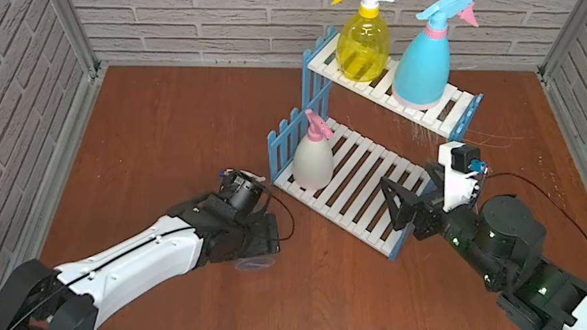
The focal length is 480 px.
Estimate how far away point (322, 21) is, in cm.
115.4
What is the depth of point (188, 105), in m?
1.162
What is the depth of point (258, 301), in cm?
86.0
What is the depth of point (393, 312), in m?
0.852
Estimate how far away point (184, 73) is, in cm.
122.9
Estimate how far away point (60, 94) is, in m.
1.134
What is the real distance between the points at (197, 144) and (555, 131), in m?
0.824
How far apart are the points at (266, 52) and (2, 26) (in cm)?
58.3
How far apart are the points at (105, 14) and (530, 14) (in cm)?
101.8
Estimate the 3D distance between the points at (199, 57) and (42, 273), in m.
0.846
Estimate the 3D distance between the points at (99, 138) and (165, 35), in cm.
29.8
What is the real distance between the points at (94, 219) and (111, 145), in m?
0.188
